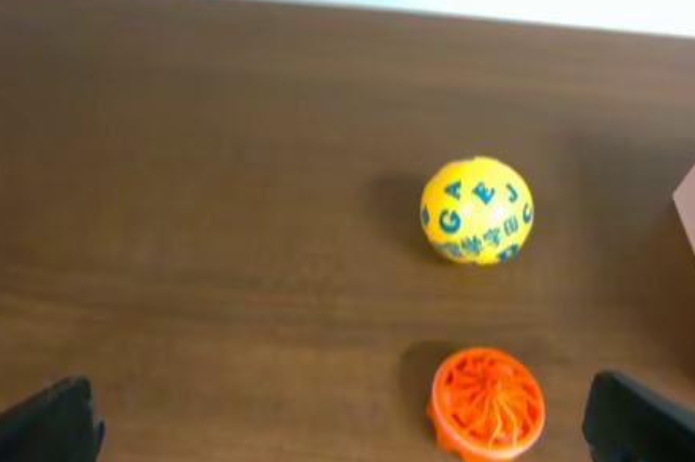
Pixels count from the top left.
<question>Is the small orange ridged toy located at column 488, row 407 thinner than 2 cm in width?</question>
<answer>no</answer>
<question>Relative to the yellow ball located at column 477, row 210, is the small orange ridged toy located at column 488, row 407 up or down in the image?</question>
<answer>down</answer>
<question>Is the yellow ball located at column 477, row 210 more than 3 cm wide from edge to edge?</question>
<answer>yes</answer>
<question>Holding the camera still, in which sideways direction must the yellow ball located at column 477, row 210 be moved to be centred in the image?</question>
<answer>left</answer>
